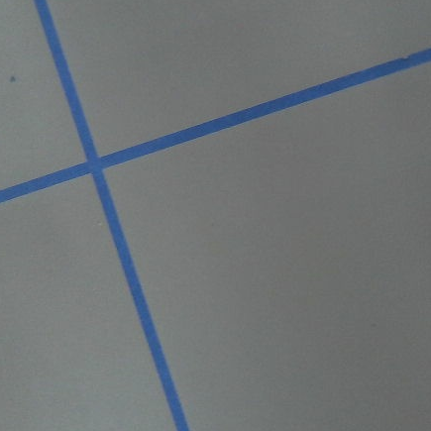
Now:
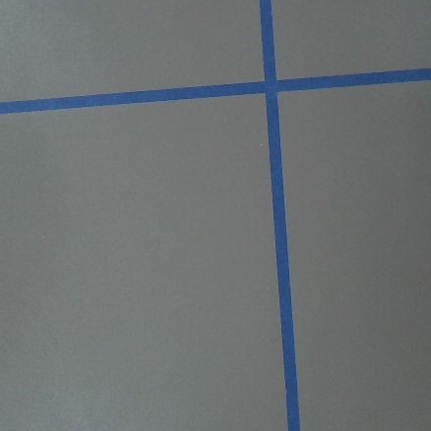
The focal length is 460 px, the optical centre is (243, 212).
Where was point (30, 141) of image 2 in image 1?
out of view
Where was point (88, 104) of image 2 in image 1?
out of view
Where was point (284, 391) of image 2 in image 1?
out of view
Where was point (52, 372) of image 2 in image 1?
out of view
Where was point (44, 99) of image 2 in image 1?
out of view
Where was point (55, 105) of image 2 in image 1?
out of view
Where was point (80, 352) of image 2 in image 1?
out of view
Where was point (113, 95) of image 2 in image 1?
out of view
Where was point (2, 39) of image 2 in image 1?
out of view
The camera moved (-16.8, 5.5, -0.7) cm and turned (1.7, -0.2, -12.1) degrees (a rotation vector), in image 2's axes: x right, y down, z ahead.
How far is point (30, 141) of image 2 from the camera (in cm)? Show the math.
Same point in image 1: out of view, so can't triangulate
Depth ≈ 39.7 cm
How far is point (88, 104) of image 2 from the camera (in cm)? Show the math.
Same point in image 1: out of view, so can't triangulate
Depth ≈ 39.5 cm
